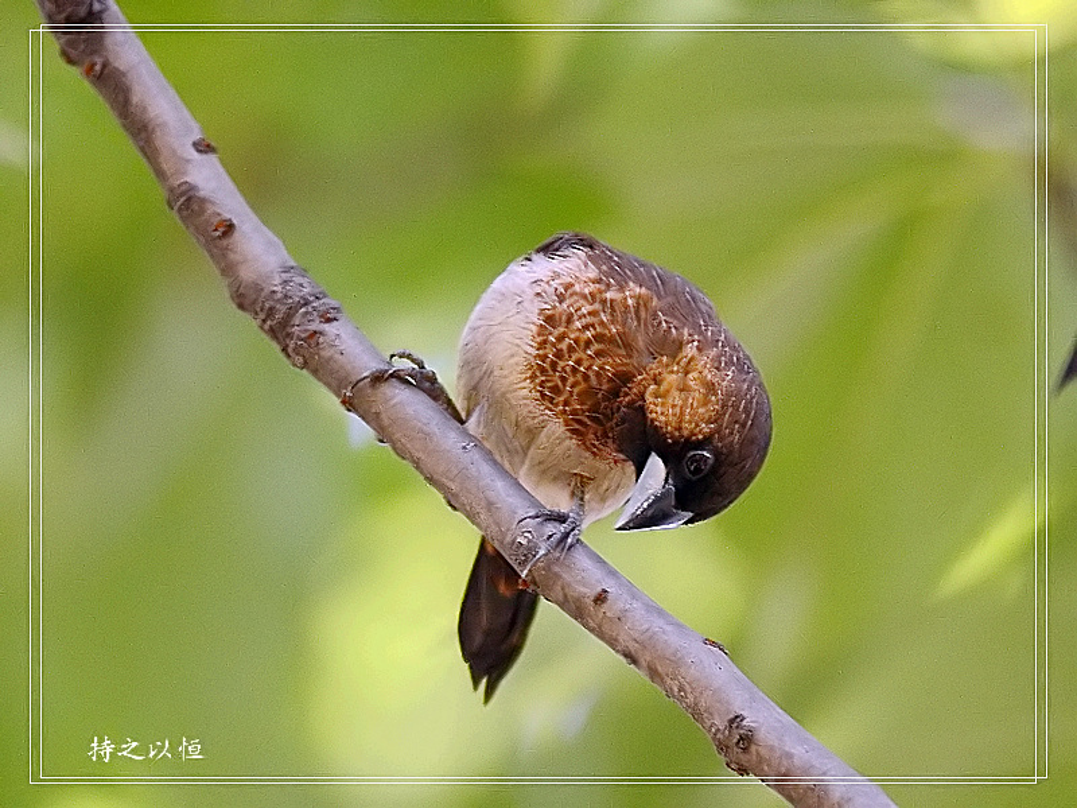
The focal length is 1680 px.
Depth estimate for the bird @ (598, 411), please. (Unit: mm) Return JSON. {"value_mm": 253}
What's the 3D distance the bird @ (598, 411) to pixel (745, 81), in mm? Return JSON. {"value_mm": 53}
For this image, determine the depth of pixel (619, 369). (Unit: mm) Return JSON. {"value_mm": 252}
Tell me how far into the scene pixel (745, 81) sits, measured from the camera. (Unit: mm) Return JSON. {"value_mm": 245}
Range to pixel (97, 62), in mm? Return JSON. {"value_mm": 241}
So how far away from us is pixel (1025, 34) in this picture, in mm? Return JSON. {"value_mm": 246}
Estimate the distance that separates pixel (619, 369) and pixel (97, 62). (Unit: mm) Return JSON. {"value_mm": 88}
